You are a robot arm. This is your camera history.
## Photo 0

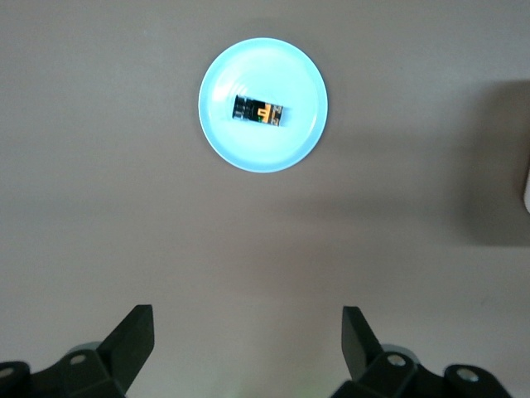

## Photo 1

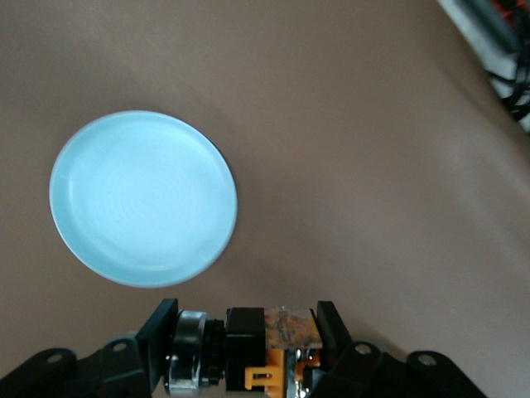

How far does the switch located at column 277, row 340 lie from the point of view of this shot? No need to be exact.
13 cm

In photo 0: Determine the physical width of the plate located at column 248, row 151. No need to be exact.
19 cm

